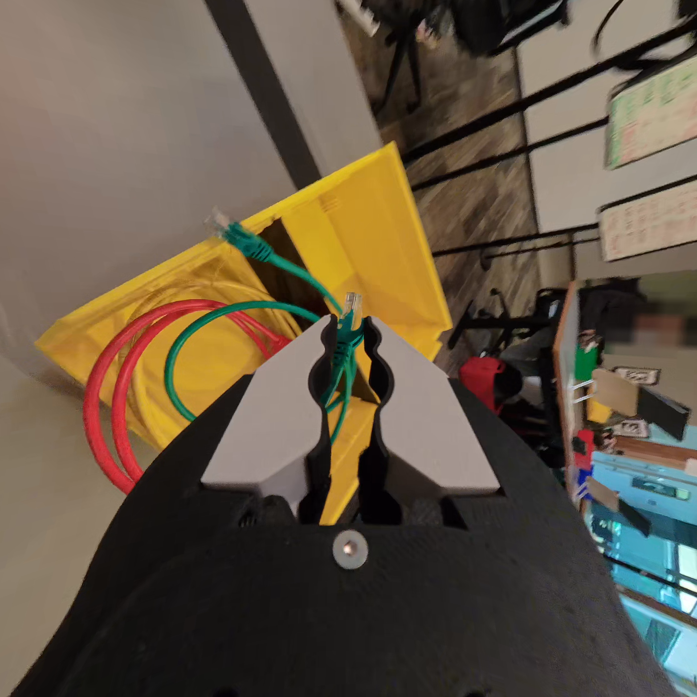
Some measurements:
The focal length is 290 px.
Q: Does the gap between the lens and the surface at x=492, y=130 exceed 1.5 m?
Options: Yes | No
A: Yes
Q: What's the camera's distance to the surface at x=239, y=643?
Options: 0.128 m | 0.022 m | 0.071 m | 0.040 m
A: 0.040 m
Q: At what distance from the camera does the surface at x=252, y=375 appear?
Options: 0.047 m | 0.094 m
A: 0.094 m
Q: Checking: how far is the surface at x=440, y=115 from my camera right now?
Options: 2.018 m | 4.238 m
A: 2.018 m
Q: what is distance of the surface at x=545, y=160 to the camera
Options: 3.464 m | 6.344 m | 1.892 m
A: 3.464 m
Q: Depth of the surface at x=268, y=441 from the viewer?
Options: 0.073 m | 0.044 m
A: 0.073 m
Q: What's the camera depth reading for the surface at x=135, y=176?
Options: 0.108 m | 0.214 m
A: 0.214 m
